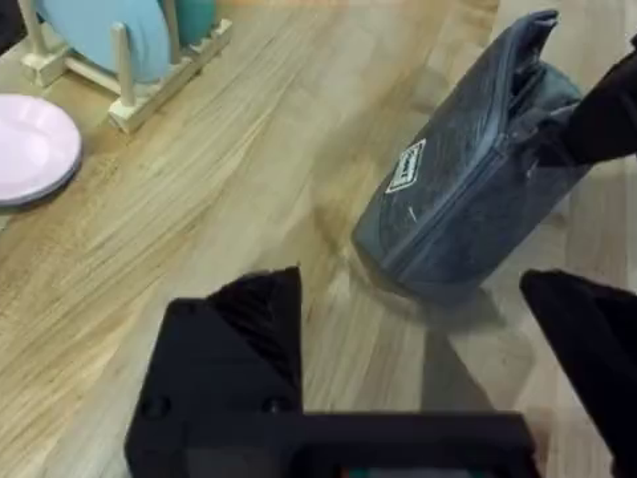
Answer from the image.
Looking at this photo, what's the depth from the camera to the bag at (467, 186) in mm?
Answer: The scene depth at the bag at (467, 186) is 241 millimeters.
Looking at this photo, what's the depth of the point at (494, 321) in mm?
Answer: The scene depth at the point at (494, 321) is 297 millimeters.
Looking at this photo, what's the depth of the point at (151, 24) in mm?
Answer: The scene depth at the point at (151, 24) is 258 millimeters.
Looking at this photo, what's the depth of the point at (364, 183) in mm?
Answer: The scene depth at the point at (364, 183) is 333 millimeters.
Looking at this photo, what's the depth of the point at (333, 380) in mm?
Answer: The scene depth at the point at (333, 380) is 255 millimeters.
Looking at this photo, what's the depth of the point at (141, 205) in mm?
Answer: The scene depth at the point at (141, 205) is 285 millimeters.
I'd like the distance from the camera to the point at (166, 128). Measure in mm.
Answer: Seen from the camera, the point at (166, 128) lies at a depth of 320 millimeters.
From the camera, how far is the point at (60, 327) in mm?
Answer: In camera coordinates, the point at (60, 327) has a depth of 238 millimeters.
